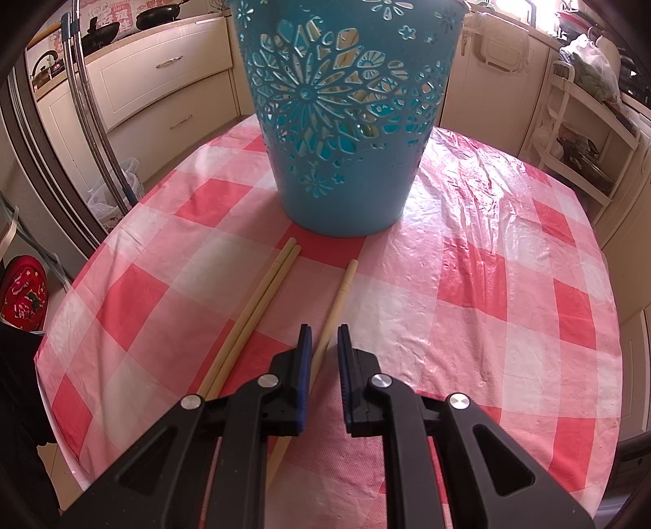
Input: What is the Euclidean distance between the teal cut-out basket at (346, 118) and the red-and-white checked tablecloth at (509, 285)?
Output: Looks like 0.150 meters.
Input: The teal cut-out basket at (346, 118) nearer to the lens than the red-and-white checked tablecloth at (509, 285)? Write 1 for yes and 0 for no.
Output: 1
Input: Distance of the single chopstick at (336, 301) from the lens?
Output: Looks like 0.140 meters.
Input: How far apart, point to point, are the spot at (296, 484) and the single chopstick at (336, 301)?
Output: Around 0.101 meters.
